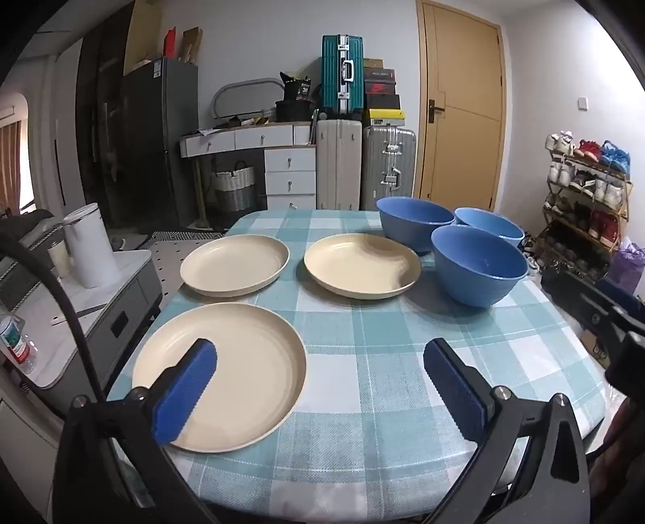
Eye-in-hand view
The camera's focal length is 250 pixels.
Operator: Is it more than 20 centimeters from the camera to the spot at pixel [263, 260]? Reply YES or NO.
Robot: YES
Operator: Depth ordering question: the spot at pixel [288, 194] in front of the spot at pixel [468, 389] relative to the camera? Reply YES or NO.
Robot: NO
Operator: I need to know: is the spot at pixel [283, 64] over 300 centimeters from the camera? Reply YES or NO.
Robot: NO
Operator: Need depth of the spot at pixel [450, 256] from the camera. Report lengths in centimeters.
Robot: The spot at pixel [450, 256] lies at roughly 38.4 centimeters from the camera.
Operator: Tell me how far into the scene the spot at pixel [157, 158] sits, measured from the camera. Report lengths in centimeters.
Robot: The z-distance from the camera to the spot at pixel [157, 158] is 143.1 centimeters.
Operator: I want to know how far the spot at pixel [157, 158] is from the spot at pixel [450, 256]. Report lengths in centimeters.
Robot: The 3D distance between the spot at pixel [157, 158] and the spot at pixel [450, 256] comes to 195.7 centimeters.
